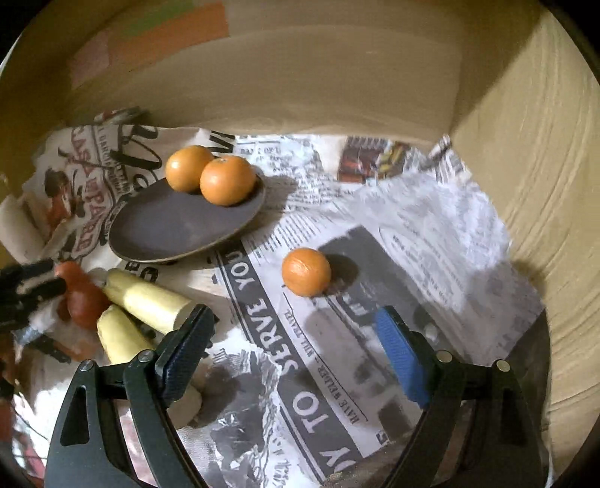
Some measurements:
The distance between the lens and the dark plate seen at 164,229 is 23.7 cm.
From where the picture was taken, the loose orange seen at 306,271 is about 16.2 cm away.
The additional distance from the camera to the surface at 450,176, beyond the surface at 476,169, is 5.2 cm.
